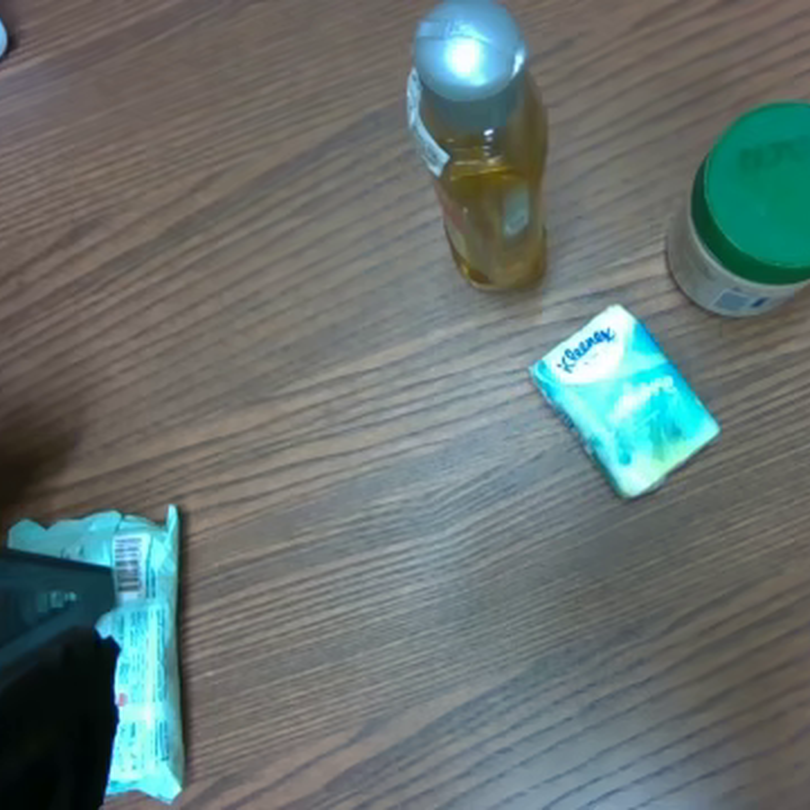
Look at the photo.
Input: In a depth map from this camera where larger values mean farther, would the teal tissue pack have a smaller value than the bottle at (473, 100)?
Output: no
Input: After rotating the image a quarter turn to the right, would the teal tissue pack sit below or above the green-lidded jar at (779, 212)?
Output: above
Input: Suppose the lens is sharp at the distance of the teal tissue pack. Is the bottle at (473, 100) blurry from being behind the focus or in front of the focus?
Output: in front of the focus
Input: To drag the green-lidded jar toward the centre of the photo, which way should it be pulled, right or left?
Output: left
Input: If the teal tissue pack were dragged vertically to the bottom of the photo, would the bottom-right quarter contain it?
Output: yes
